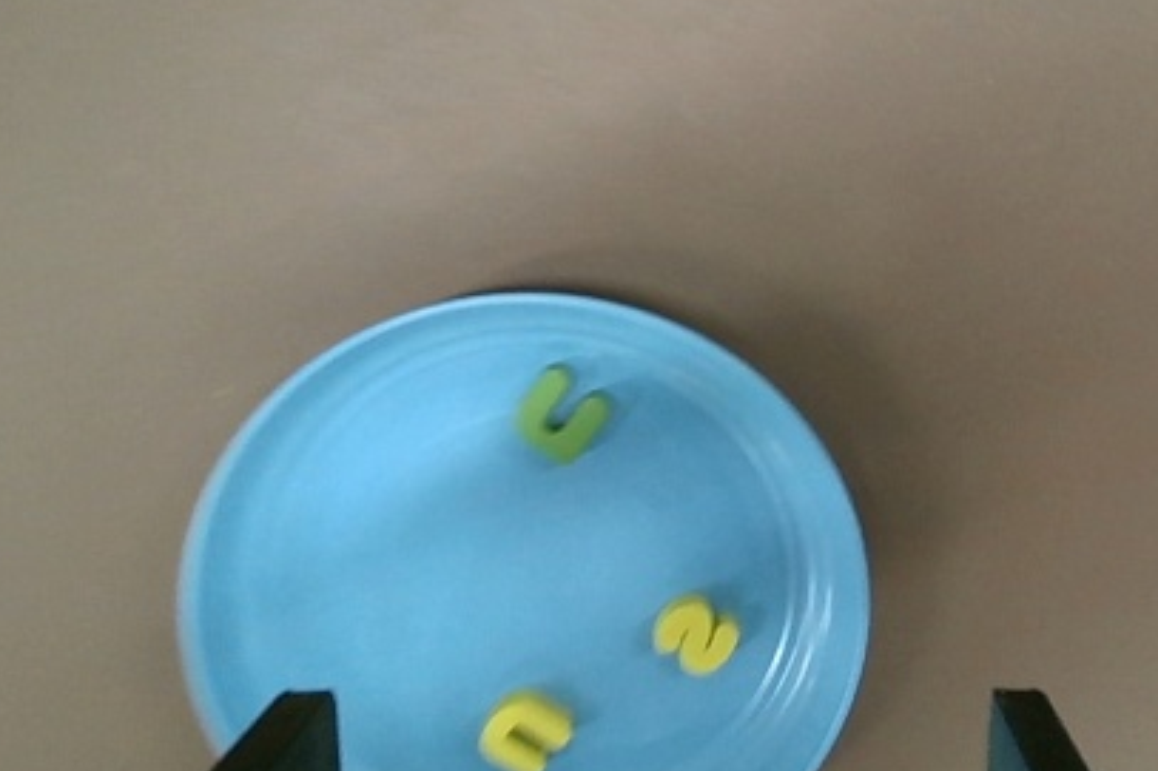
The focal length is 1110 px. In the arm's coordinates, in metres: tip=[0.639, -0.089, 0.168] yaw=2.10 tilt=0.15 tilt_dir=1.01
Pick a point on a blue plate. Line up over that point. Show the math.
Blue plate: pixel (391, 553)
Going straight down, the gripper lands at: (662, 388)
Offset right in the picture ≈ -0.082 m
Offset up in the picture ≈ -0.048 m
Picture right, in the arm's axes = (cos(yaw), sin(yaw)) = (cos(2.10), sin(2.10)) = (-0.505, 0.863)
Picture up, in the arm's axes = (-sin(yaw), cos(yaw)) = (-0.863, -0.505)
Move = offset right × picture right + offset up × picture up = -0.082 × (-0.505, 0.863) + (-0.048) × (-0.863, -0.505) = (0.083, -0.047) m
New position = tip + move = (0.639, -0.089) + (0.083, -0.047) = (0.722, -0.136) m
Distance to move = √(0.083² + (-0.047)²) = 0.095 m
Lined up before moving (within 0.02 m)? 0.095 ≥ 0.02, so no
